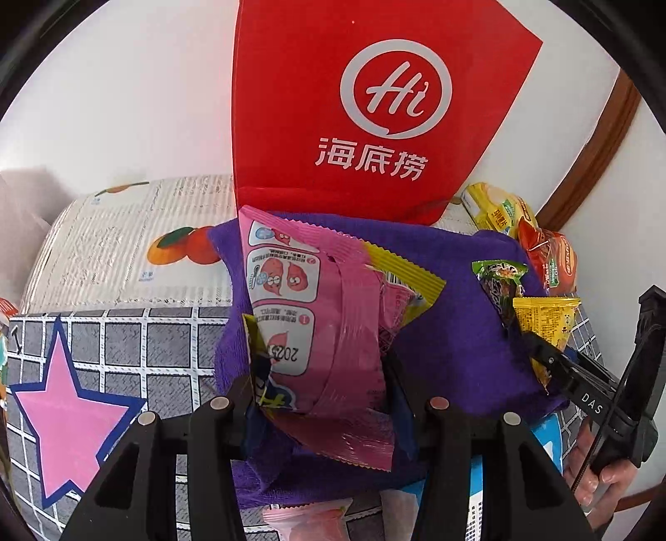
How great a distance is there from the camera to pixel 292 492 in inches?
4.06

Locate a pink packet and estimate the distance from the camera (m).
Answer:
[316,329], 0.082 m

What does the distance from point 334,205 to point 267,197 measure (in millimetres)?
62

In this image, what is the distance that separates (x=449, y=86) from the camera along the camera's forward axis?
12.8cm

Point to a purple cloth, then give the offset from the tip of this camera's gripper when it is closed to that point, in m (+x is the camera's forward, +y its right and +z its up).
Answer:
(458, 332), offset (0.090, 0.124, -0.007)

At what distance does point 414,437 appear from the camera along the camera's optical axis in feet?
0.210

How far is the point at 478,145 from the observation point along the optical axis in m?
0.179

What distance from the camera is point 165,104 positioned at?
180mm

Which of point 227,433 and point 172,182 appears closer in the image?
point 227,433

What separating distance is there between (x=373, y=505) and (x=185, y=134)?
0.396m

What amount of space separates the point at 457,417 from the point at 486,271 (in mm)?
240

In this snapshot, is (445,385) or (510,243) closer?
(445,385)

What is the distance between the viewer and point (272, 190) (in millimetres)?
206

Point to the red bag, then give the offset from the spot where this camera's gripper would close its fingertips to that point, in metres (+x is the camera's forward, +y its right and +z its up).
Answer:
(374, 104), offset (0.013, 0.033, 0.165)

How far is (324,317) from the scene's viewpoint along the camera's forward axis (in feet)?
0.273

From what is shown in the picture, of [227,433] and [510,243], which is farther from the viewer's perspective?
[510,243]

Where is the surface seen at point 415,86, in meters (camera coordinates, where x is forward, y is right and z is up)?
(0.130, 0.061, 0.142)

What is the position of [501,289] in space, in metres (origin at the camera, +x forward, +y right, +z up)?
(0.223, 0.179, -0.001)

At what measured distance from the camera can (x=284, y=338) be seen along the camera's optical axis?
8.0 cm

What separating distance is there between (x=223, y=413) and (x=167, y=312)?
0.461 ft
